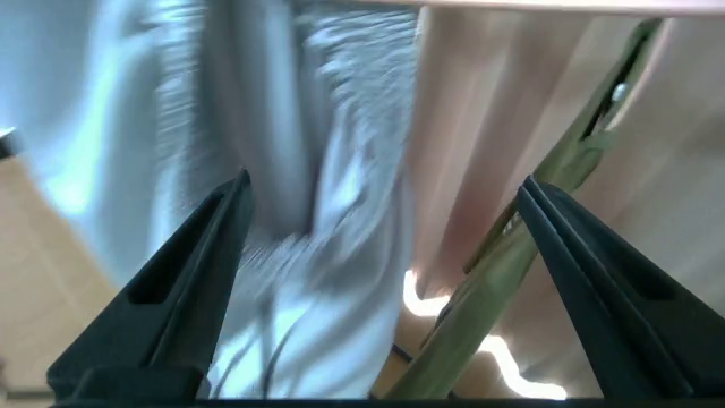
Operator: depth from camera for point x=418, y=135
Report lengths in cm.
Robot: 83.5 cm from the camera.
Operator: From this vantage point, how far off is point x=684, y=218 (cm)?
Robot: Around 61.5 cm.
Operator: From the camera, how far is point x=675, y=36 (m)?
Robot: Somewhere near 0.482 m.
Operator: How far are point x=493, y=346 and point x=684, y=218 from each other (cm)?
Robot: The distance is about 62.5 cm.
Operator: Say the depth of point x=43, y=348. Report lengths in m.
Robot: 1.066 m or so.
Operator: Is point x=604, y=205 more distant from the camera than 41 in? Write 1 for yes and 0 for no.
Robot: 0
